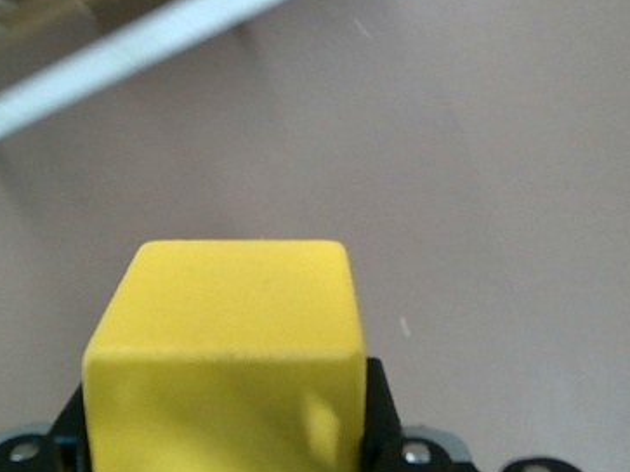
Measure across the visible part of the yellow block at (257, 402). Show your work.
Real span ≈ 4.9 cm
Opposite edges: (85, 402), (363, 402)
Apparent span = 363 − 85 = 278 px
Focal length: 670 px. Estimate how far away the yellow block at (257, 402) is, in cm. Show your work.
Depth = focal length × real span ÷ apparent span = 670 × 4.9 ÷ 278 = 11.8 cm
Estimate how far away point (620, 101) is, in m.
0.407
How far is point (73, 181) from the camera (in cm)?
41.3
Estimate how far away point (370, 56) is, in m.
0.403
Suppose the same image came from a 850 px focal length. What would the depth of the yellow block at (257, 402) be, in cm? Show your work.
Depth = focal length × real span ÷ apparent span = 850 × 4.9 ÷ 278 = 15.0 cm
